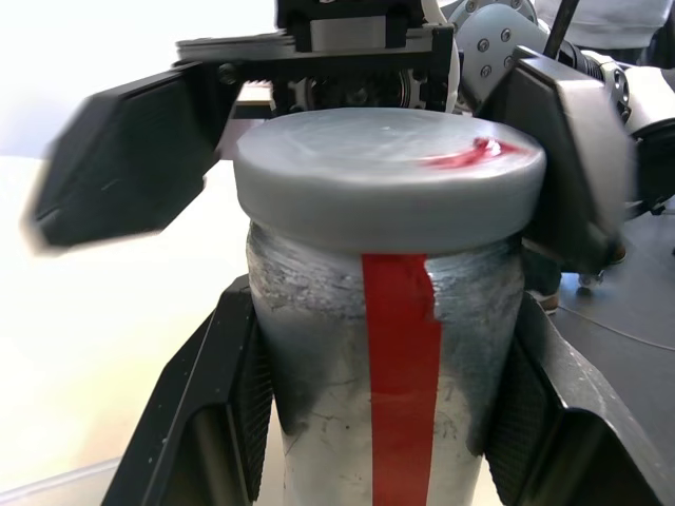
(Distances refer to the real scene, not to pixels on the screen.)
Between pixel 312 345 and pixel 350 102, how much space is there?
0.071 metres

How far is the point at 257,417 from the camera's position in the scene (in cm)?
7.2

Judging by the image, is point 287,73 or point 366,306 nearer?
point 366,306

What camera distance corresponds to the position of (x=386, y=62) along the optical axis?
0.103 meters

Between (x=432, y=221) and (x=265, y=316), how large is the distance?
0.104 feet

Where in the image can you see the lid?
[389,169]

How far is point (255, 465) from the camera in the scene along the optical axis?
0.073 metres

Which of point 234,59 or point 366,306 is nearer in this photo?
point 366,306

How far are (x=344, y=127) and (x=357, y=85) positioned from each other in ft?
0.127

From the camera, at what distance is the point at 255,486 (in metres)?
0.074

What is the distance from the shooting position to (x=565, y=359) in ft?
0.206

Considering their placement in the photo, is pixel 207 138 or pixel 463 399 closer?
pixel 463 399

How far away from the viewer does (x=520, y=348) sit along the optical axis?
0.065 metres

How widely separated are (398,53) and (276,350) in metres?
0.077

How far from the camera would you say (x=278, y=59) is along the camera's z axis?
0.334ft

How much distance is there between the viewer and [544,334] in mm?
67

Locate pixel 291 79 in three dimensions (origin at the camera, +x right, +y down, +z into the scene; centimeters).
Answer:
(-1.2, -4.4, 10.6)

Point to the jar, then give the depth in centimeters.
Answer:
[384, 380], 6.2 centimeters

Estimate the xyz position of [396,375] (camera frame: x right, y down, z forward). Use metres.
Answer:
(0.009, 0.018, 0.062)
